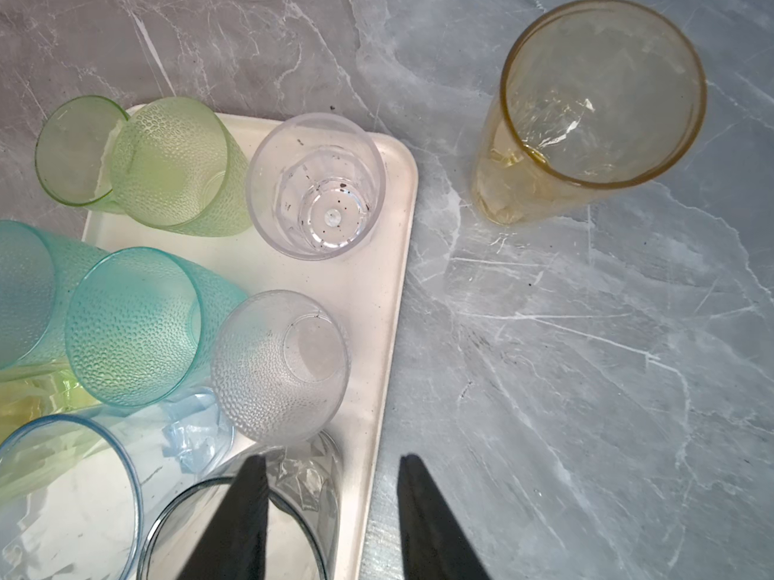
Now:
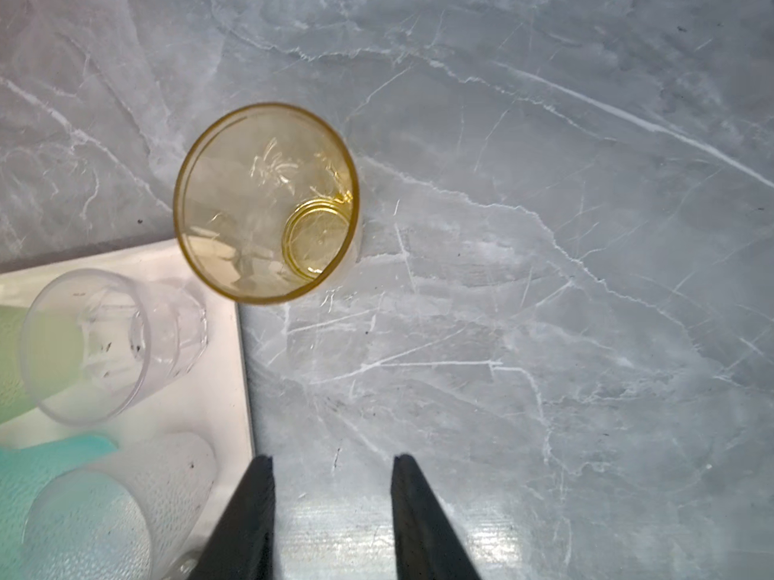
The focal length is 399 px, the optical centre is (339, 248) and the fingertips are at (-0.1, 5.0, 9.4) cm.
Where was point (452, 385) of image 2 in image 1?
[602, 362]
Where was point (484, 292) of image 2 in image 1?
[660, 286]
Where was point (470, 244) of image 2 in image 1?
[659, 237]
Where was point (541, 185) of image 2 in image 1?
[749, 206]
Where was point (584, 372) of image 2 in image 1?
[741, 396]
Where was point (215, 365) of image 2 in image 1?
[371, 263]
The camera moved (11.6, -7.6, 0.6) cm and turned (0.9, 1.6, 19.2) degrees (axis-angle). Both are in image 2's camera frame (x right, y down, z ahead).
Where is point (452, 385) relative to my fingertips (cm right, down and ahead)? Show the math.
Match in image 1: (602, 362)
Lens distortion: small
Without the rotation = (602, 362) rotated by (-0.9, -1.6, -19.2) degrees = (610, 277)
Shift in x = 610 − 452 = 158 px
Pixels from centre = 610 − 339 = 271 px
Depth = (focal length × move right − pixels from centre × move ahead) / shift = (399 × 11.6 − 271 × 0.6) / 158 = (4628.4 − 162.6) / 158 = 4465.8 / 158 = 28.3 cm
Right of the camera ≈ 8.1 cm
Down from the camera ≈ 9.1 cm
Offset = (right, down, depth) − fingertips = (8.1, 9.1, 28.3) − (-0.1, 5.0, 9.4) = (8.2, 4.1, 18.9) cm
Is that point where the fingertips would close? no
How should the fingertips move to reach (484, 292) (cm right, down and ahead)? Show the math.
Match in image 1: (660, 286)
Lens distortion: small
Without the rotation = (660, 286) rotated by (-0.9, -1.6, -19.2) degrees = (638, 188)
Shift in x = 638 − 484 = 154 px
Pixels from centre = 638 − 339 = 299 px
Depth = (focal length × move right − pixels from centre × move ahead) / shift = (399 × 11.6 − 299 × 0.6) / 154 = (4628.4 − 179.4) / 154 = 4449 / 154 = 28.9 cm
Right of the camera ≈ 10.5 cm
Down from the camera ≈ 3.0 cm
Offset = (right, down, depth) − fingertips = (10.5, 3.0, 28.9) − (-0.1, 5.0, 9.4) = (10.6, -2.0, 19.5) cm
Is that point where the fingertips would close? no
